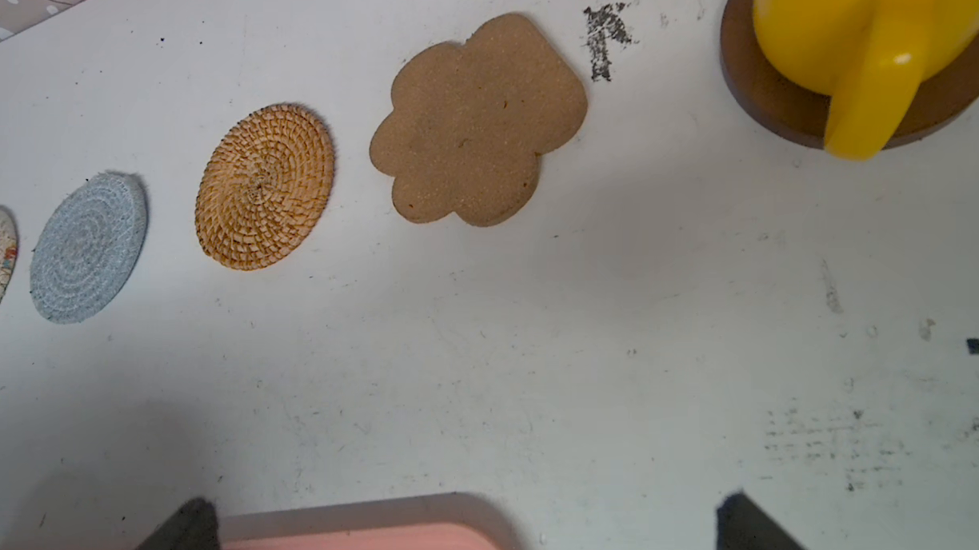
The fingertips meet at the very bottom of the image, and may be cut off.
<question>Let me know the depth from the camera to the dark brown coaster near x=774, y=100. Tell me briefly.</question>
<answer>About 244 mm.</answer>
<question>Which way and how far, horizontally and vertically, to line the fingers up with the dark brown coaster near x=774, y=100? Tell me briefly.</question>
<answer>You'd go 138 mm to the right and 23 mm up.</answer>
